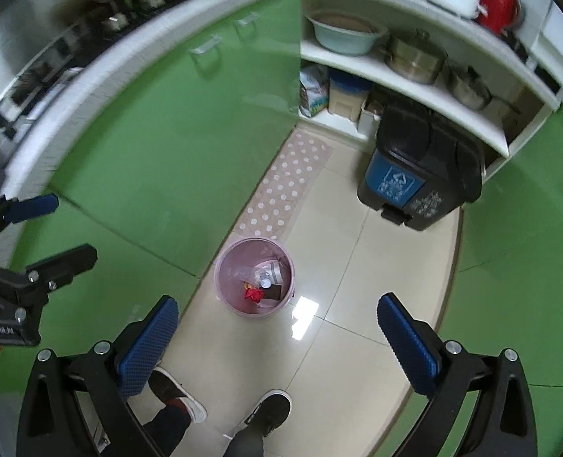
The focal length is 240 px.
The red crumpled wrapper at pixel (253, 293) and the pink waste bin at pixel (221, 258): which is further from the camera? the red crumpled wrapper
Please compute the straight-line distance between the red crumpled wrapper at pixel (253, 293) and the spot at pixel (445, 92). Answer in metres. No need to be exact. They're about 1.06 metres apart.
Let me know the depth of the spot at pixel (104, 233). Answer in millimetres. It's about 322 millimetres away.
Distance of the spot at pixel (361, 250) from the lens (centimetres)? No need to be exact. 91 centimetres or so.
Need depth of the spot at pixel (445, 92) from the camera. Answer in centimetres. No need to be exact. 68 centimetres or so.
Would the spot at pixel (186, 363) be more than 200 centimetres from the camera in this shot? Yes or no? No.
